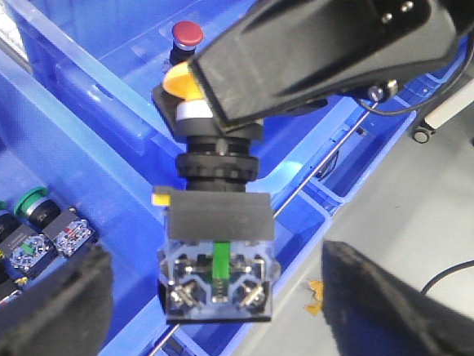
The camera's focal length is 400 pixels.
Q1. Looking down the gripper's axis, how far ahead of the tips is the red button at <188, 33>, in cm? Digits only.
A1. 43.5

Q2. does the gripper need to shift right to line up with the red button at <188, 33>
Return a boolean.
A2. false

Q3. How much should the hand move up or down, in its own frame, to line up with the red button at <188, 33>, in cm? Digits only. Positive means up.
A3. 6.6

